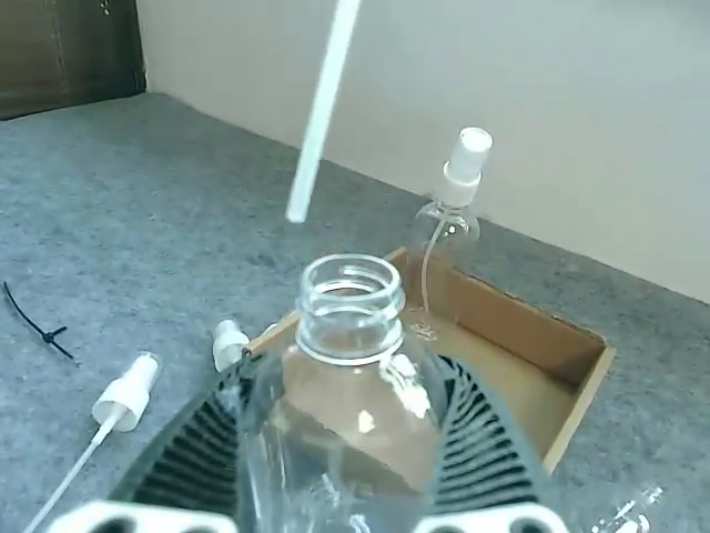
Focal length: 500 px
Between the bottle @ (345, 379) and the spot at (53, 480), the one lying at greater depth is the spot at (53, 480).
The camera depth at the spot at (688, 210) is 40 cm.
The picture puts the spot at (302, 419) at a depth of 10 cm.
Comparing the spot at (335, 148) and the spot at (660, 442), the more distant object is the spot at (335, 148).
